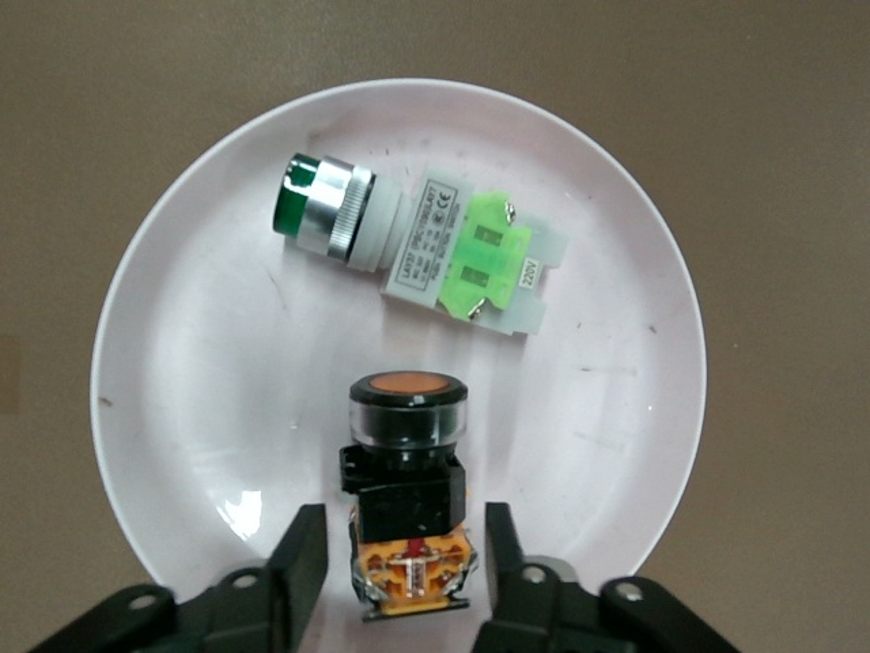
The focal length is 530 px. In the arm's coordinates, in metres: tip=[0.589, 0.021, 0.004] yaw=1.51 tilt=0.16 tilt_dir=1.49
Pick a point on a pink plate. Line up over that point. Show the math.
Pink plate: at (163, 340)
Spot straight below the gripper: (406, 531)
Error right in the picture ≈ -0.070 m
Error up in the picture ≈ 0.061 m
Picture right, in the arm's axes = (cos(yaw), sin(yaw)) = (cos(1.51), sin(1.51)) = (0.061, 0.998)
Picture up, in the arm's axes = (-sin(yaw), cos(yaw)) = (-0.998, 0.061)
Move = error right * picture right + error up * picture up = -0.070 * (0.061, 0.998) + 0.061 * (-0.998, 0.061) = (-0.065, -0.066) m
Target = tip + move = (0.589, 0.021) + (-0.065, -0.066) = (0.524, -0.045) m
Distance to move = sqrt((-0.065)^2 + (-0.066)^2) = 0.093 m
Lined up before moving (within 0.02 m)? 0.093 >= 0.02, so no
